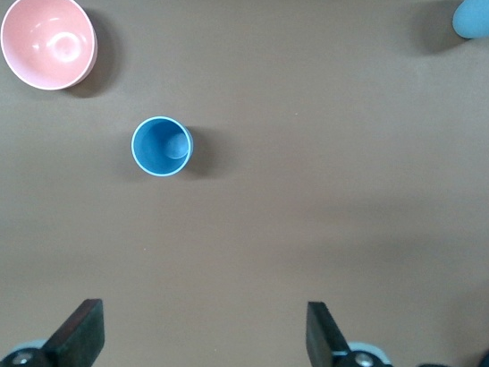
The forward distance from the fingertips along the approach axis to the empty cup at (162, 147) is 15.9 in.
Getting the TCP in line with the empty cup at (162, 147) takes 3.8 in left and 2.9 in up.
